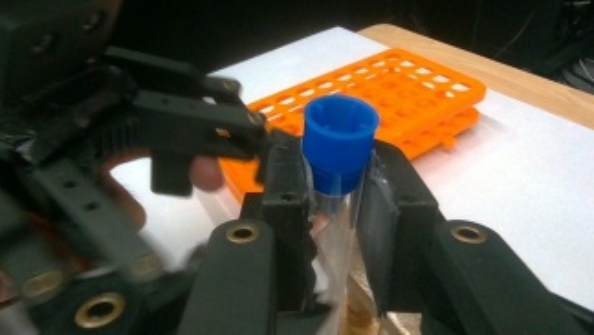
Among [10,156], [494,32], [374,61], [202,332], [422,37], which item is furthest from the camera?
[494,32]

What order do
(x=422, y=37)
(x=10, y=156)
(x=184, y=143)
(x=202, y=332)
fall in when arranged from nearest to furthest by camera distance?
(x=202, y=332), (x=10, y=156), (x=184, y=143), (x=422, y=37)

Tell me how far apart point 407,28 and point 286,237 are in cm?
167.8

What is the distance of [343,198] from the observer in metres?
0.085

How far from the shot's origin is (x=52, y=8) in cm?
11.3

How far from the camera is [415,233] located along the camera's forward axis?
7.4 centimetres

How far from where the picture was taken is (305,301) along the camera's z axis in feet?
0.278

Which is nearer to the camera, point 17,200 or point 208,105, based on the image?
point 17,200

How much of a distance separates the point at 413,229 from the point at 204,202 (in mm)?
294

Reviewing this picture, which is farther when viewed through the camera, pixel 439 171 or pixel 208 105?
pixel 439 171

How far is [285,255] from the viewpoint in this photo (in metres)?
0.076

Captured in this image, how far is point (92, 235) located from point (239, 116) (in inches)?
2.73

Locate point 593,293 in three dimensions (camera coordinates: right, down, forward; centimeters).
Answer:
(18.3, 7.8, 25.0)

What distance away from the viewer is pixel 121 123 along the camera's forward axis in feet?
0.455

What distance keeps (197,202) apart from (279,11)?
1052 mm

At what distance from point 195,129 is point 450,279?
109 millimetres

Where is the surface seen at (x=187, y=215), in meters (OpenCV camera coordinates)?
(-0.092, 0.040, 0.339)

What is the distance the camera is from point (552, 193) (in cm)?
31.5

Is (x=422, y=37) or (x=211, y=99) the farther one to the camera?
(x=422, y=37)

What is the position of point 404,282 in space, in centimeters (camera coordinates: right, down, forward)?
(2.1, 2.3, 7.9)

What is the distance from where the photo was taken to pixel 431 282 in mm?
74

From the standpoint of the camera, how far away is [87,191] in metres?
0.109

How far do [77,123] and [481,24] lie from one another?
5.292 ft
